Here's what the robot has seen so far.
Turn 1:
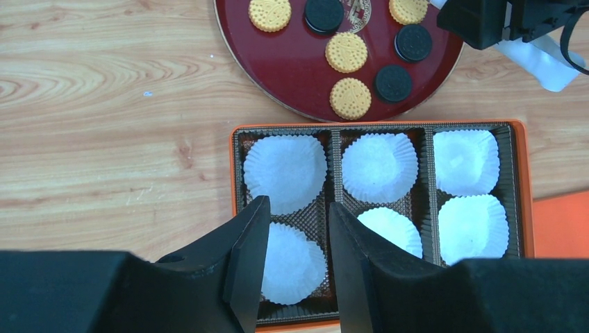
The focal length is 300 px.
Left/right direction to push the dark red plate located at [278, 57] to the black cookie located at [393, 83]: right.
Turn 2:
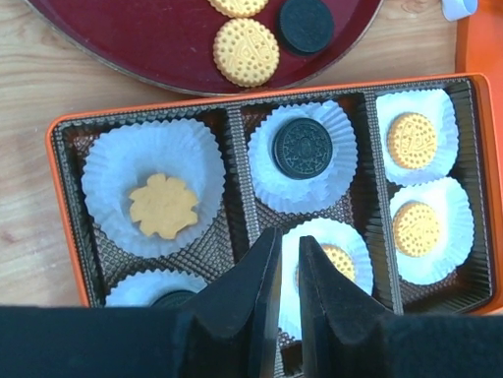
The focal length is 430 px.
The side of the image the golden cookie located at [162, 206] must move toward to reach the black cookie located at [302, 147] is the right.
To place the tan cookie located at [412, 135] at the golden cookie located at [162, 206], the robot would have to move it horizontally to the left in the image.
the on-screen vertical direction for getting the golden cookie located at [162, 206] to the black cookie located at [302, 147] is up
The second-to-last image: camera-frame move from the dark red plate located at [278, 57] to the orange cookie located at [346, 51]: 3.1 inches to the right, 0.2 inches up and 0.0 inches back
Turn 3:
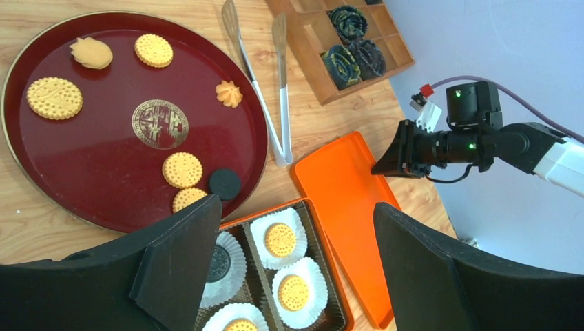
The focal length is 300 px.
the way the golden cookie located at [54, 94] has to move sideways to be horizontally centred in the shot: right.
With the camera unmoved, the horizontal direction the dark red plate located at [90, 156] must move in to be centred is right.
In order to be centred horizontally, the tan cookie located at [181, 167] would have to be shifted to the right.
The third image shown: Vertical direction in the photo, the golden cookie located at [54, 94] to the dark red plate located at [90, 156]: down.
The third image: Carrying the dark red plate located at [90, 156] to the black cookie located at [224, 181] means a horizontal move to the right in the frame.
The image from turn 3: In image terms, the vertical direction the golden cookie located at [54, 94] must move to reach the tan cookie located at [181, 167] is down.
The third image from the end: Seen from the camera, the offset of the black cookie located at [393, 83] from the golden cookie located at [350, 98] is 2.0 inches to the right, 0.8 inches up and 0.2 inches forward.
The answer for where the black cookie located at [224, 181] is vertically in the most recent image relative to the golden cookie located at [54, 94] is down.
